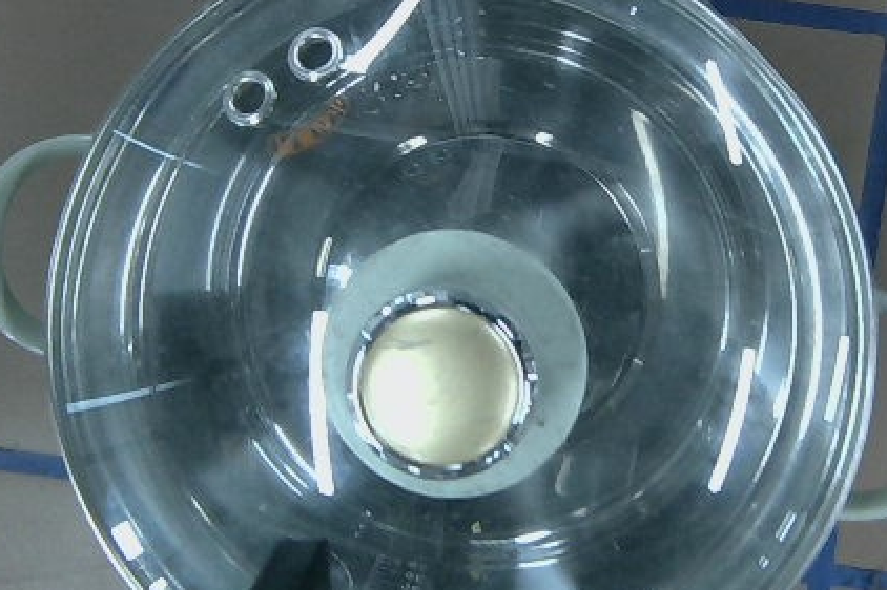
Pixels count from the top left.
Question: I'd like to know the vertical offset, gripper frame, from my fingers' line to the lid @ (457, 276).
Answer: In tool coordinates, the vertical delta from the gripper's pointing axis to the lid @ (457, 276) is 1.3 inches up.

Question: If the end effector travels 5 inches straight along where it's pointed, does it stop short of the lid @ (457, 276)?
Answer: no

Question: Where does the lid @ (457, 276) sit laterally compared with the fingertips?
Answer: The side offset from the fingertips to the lid @ (457, 276) works out to 1.3 inches left.

